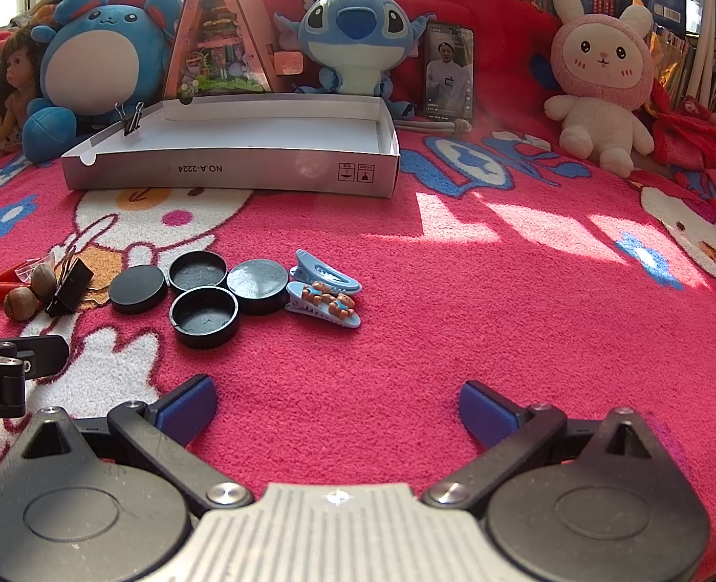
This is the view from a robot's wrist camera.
Subtracting the depth of point column 548, row 443 from that of point column 587, row 271 gives 161 millimetres.
From where the picture was taken, point column 80, row 566 is about 30 millimetres away.
The depth of point column 327, row 111 is 444 millimetres.
A straight line from point column 331, row 78 to point column 548, row 443 would be 473 millimetres long.
Point column 151, row 48 lies at roughly 389 millimetres from the camera.
The distance from point column 356, row 124 to point column 587, row 271 is 320 millimetres.
